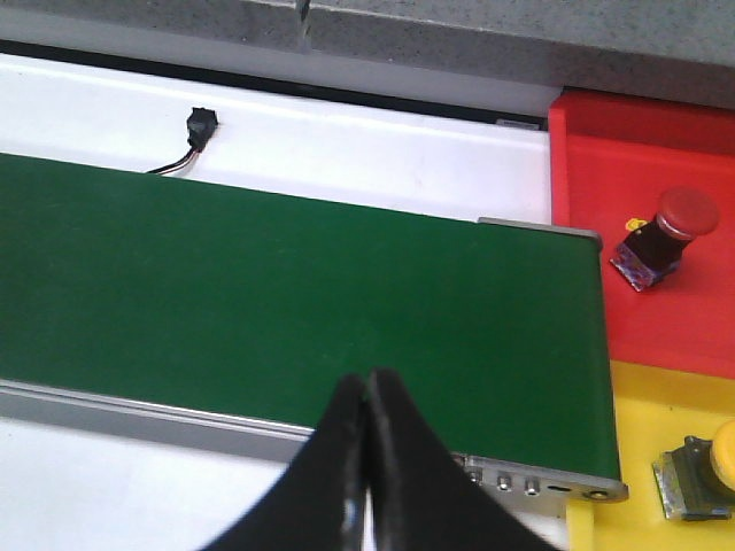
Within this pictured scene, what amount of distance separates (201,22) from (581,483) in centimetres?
44.5

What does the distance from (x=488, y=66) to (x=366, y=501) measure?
434mm

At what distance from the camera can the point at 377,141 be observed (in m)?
0.50

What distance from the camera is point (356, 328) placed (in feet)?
1.05

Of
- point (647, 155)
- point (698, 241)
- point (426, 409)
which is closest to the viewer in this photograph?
point (426, 409)

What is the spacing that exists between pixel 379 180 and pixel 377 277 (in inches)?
6.08

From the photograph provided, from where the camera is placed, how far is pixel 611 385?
303 millimetres

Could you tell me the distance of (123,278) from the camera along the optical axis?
333mm

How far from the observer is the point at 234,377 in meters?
0.30

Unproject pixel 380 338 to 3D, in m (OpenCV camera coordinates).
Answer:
(0.005, 0.042, 0.317)

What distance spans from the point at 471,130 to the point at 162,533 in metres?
0.39

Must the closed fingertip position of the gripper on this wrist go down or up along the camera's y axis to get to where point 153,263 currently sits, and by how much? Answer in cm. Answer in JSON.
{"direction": "up", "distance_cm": 3.2}

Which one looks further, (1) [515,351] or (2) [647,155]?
(2) [647,155]

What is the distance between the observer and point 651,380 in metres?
0.36

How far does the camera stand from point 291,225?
0.36 meters

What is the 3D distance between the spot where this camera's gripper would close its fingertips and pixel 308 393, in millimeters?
187

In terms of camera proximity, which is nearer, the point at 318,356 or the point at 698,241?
the point at 318,356

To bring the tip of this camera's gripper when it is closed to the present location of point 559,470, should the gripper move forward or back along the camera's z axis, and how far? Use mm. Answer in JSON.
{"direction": "forward", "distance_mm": 160}

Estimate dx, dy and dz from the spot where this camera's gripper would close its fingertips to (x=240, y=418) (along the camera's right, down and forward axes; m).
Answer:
(-0.068, 0.048, 0.173)

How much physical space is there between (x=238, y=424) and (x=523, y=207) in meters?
0.29

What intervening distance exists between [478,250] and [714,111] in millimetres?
274

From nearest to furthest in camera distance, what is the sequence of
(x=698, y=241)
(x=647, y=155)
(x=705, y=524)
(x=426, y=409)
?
(x=426, y=409) < (x=705, y=524) < (x=698, y=241) < (x=647, y=155)

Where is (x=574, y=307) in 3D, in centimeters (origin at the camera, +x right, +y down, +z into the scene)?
(11.9, 2.6, 33.0)

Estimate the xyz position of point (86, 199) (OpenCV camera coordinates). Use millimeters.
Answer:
(-183, -41, 364)

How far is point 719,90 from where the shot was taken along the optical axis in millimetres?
443

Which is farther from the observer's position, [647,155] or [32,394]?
[647,155]

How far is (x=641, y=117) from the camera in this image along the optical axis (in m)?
0.48
